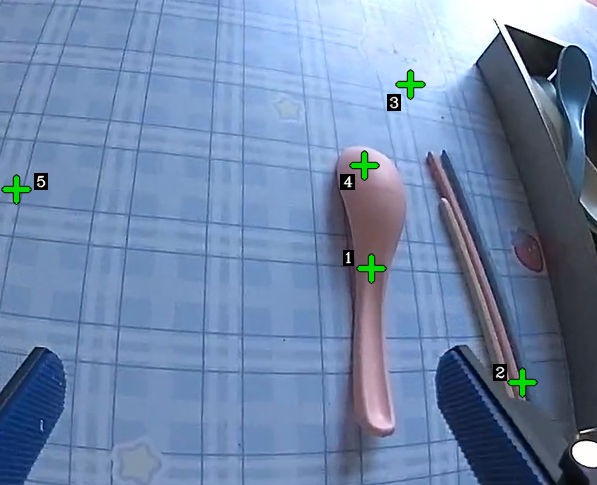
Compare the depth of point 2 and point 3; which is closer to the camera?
point 2
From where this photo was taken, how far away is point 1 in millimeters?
220
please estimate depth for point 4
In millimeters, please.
235
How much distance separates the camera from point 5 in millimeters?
194
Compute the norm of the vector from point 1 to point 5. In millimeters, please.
166
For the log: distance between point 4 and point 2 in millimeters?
141
